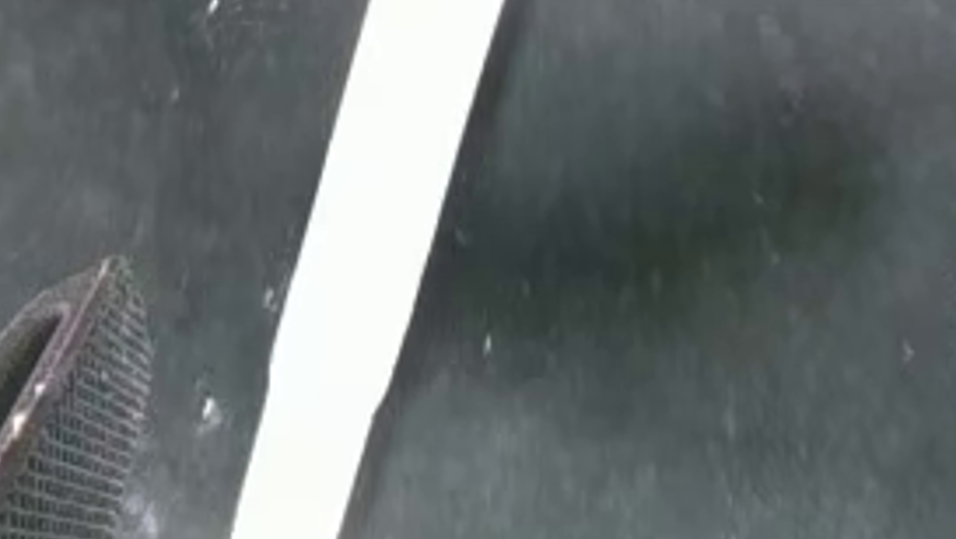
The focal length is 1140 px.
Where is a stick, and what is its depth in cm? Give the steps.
Pixel: (407, 110)
Endpoints: (338, 117), (459, 152)
Span in the image = √((459 - 338)² + (152 - 117)²) = 126 px
Physical span ≈ 1.7 cm
Distance = focal length × physical span / span in the image = 1140 × 1.7 / 126 = 15.4 cm
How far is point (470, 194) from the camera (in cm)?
15.8
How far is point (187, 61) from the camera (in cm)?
15.7
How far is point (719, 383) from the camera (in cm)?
16.1
